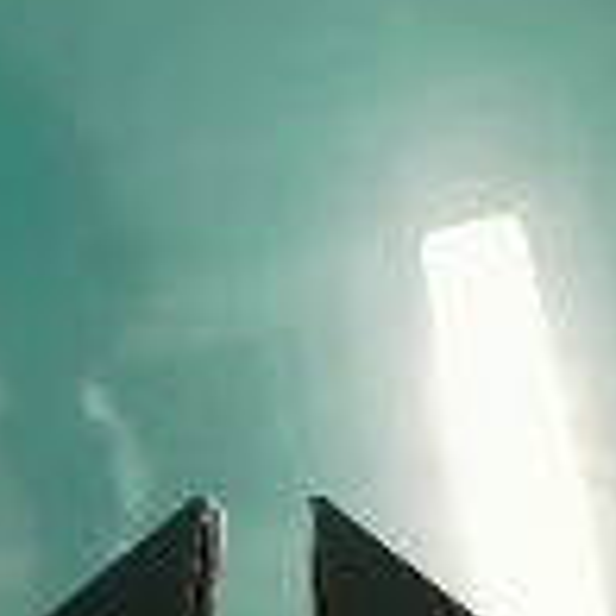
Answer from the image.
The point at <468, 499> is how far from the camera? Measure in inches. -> 13.1
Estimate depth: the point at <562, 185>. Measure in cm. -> 31.9
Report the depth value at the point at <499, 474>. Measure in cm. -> 32.9
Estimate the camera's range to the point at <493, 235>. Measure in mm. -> 325
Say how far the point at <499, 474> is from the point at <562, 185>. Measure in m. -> 0.066
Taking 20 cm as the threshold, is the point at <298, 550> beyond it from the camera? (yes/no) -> Yes.
